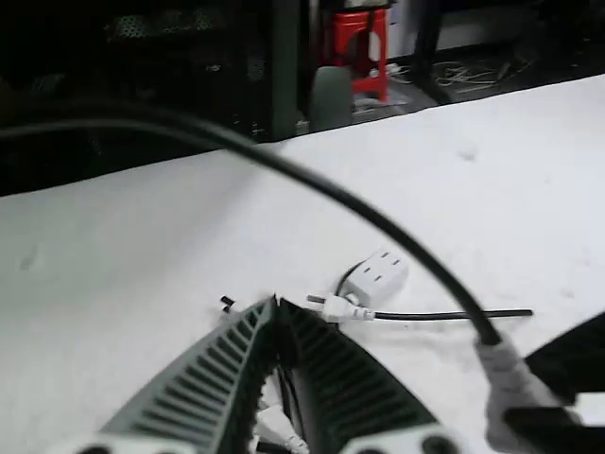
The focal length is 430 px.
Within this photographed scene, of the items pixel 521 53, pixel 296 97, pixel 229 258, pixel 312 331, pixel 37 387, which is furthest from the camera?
pixel 521 53

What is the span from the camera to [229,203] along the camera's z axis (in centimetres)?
45.0

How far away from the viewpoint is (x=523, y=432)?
4.32 inches

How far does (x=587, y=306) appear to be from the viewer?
334 mm

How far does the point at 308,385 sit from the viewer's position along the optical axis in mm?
98

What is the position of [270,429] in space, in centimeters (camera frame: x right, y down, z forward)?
(-2.0, 12.3, 26.1)

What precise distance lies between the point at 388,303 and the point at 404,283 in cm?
2.4

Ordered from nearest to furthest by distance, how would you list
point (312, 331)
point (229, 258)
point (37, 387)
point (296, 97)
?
1. point (312, 331)
2. point (37, 387)
3. point (229, 258)
4. point (296, 97)

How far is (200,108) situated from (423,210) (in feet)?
0.88

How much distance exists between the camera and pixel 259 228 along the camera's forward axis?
0.42 m

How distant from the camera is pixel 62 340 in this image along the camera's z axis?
0.33 metres

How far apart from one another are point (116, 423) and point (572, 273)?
381 mm

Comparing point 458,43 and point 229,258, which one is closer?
point 229,258

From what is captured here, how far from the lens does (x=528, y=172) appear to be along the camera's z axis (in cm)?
46.4

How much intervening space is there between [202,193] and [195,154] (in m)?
0.07

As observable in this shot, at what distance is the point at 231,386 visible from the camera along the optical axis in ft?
0.30

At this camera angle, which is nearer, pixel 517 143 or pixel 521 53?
pixel 517 143

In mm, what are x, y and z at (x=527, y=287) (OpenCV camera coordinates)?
(184, 49, 351)

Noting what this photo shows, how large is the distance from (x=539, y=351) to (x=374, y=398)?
0.07 meters

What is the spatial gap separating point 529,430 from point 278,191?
0.37 meters

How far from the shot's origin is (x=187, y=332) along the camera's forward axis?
0.33 metres

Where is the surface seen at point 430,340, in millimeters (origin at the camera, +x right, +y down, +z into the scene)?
(95, 84, 318)

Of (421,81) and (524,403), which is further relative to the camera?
(421,81)
